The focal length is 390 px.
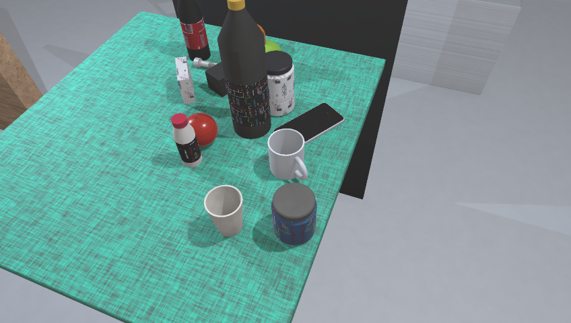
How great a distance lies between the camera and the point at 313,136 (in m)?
0.868

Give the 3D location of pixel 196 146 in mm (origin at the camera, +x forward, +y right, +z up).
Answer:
(800, -184, 31)

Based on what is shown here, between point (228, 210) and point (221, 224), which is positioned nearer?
point (221, 224)

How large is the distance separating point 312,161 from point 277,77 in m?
0.196

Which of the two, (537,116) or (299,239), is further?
(537,116)

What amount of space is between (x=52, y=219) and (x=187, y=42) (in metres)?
0.541

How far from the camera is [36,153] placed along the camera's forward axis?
2.856 ft

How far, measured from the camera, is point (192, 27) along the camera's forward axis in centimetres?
98.7

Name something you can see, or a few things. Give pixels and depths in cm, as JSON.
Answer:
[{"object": "bottle", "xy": [186, 140], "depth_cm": 76.9}, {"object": "box", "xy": [184, 80], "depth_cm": 90.4}, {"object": "mug", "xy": [289, 162], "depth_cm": 76.1}, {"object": "bolt", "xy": [203, 63], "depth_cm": 103.4}]

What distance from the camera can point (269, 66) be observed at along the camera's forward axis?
0.828 m

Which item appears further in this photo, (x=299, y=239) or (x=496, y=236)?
(x=496, y=236)

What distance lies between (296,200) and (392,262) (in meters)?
1.158

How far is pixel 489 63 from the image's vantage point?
2.153 meters

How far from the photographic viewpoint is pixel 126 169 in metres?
0.834

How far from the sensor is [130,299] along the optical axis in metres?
0.653

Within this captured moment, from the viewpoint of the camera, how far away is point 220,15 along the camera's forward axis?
1.372 m

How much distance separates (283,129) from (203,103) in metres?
0.273

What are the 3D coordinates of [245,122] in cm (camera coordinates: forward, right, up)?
(83.8, -8.6, 8.5)
